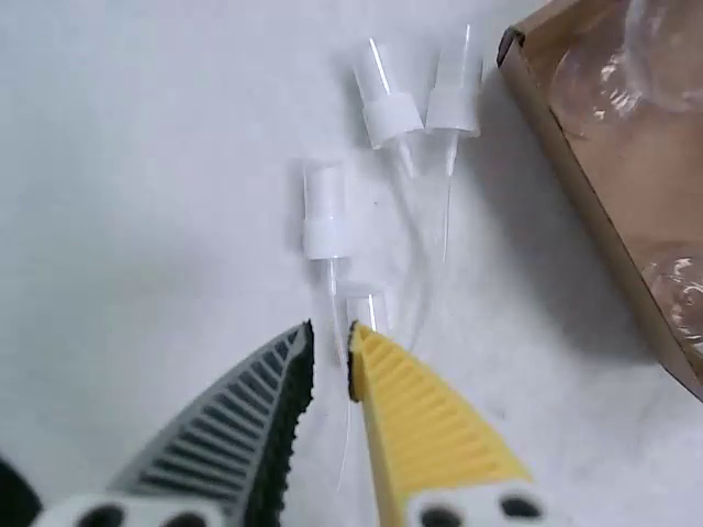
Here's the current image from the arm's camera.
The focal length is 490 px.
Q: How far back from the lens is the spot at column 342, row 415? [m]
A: 0.246 meters.
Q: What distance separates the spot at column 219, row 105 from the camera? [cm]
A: 25.0 centimeters.
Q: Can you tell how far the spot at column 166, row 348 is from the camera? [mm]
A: 260 millimeters.
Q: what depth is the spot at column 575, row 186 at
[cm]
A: 20.2 centimeters.
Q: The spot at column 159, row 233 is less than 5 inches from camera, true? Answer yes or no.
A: No.
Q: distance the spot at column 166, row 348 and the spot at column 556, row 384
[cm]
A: 19.4 centimeters.
